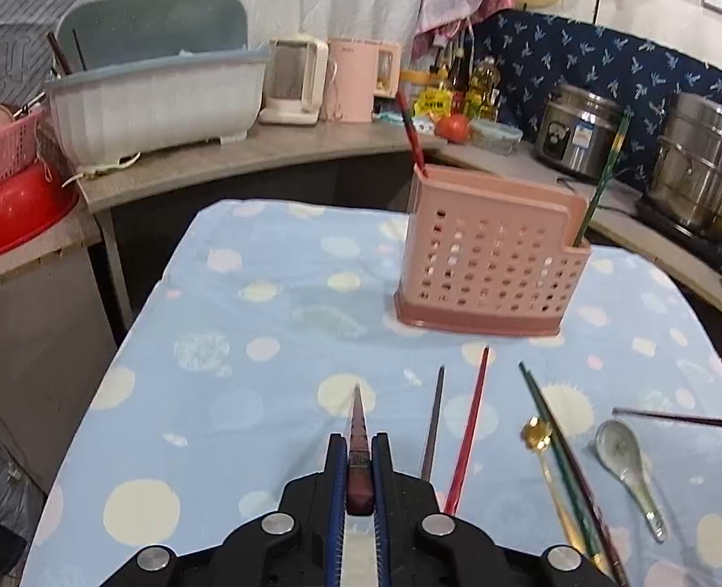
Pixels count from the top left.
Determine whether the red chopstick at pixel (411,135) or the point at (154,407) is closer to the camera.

The point at (154,407).

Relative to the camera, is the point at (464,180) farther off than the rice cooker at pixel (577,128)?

No.

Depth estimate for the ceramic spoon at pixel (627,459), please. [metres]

0.271 metres.

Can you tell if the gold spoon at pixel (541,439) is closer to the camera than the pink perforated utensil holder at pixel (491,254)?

Yes.

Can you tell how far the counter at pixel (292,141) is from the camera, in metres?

0.767 metres.

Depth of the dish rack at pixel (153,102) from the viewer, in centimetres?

55.1 centimetres.

